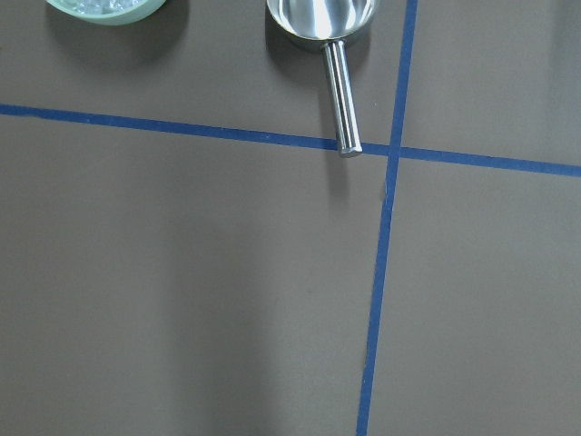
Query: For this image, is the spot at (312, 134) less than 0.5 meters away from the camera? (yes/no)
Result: yes
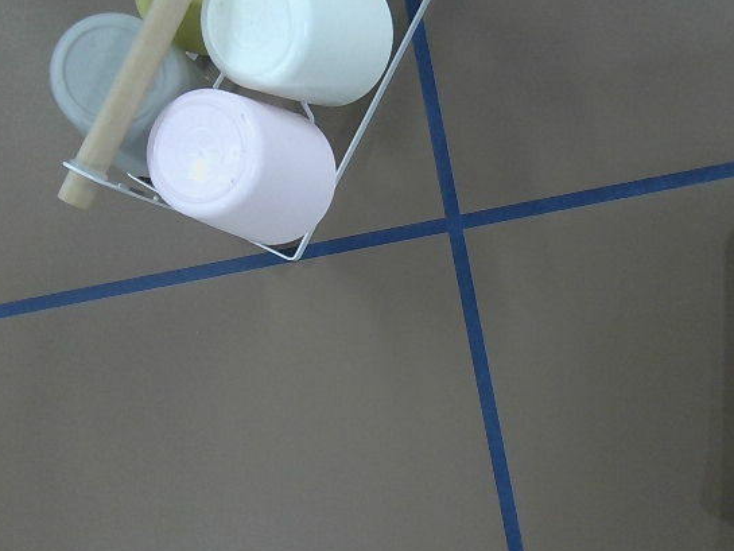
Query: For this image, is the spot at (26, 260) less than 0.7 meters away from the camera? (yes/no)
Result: yes
